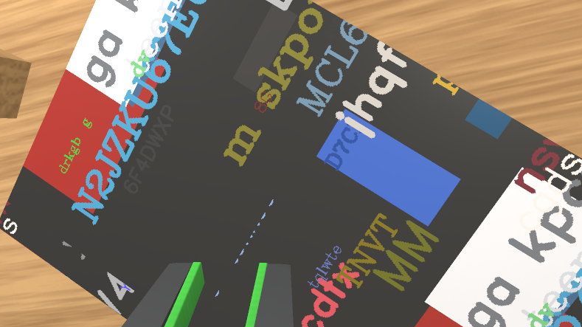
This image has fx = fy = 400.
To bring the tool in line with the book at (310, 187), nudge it right.
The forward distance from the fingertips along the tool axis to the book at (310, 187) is 66 mm.
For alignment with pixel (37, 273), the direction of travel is left.
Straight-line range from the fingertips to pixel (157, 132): 93 mm.
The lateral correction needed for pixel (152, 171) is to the left.
